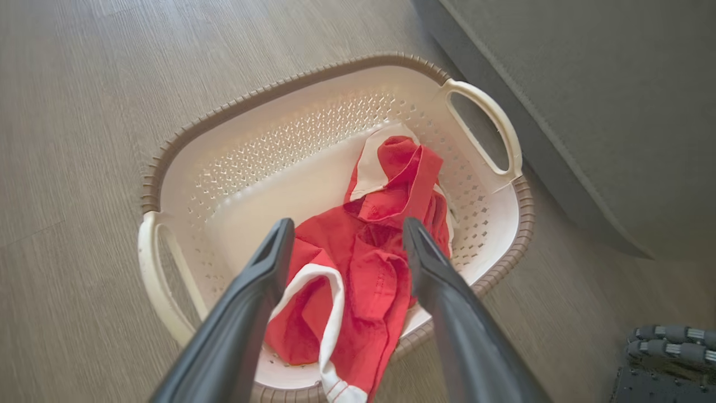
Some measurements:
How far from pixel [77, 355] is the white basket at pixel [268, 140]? I get 32.3cm.
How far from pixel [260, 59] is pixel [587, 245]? I get 59.6cm.
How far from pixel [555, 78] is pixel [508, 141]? I get 11.4cm.
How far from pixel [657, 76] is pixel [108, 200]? I get 59.3cm.
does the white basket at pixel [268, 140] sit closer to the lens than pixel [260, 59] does Yes
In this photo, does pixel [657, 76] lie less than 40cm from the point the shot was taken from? Yes
